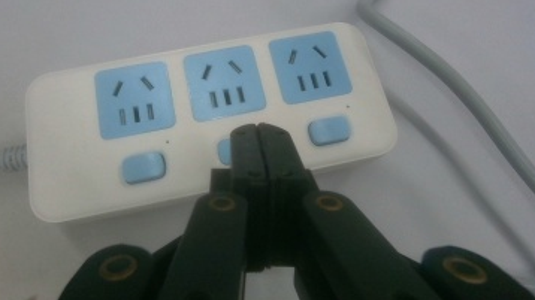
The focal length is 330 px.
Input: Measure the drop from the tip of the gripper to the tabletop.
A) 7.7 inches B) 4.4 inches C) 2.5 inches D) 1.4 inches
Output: C
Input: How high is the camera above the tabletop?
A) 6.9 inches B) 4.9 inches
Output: A
